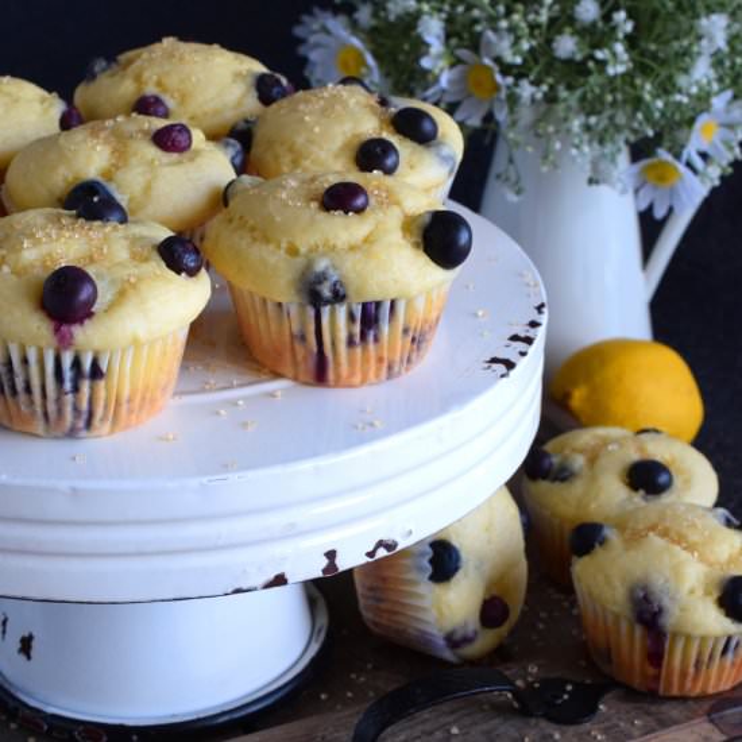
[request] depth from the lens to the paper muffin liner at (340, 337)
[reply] approx. 607mm
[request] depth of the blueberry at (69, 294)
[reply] approx. 566mm
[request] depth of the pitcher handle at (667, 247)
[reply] approx. 868mm
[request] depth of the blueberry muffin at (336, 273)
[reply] approx. 600mm
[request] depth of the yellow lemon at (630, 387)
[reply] approx. 798mm
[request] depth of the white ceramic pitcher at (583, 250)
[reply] approx. 843mm
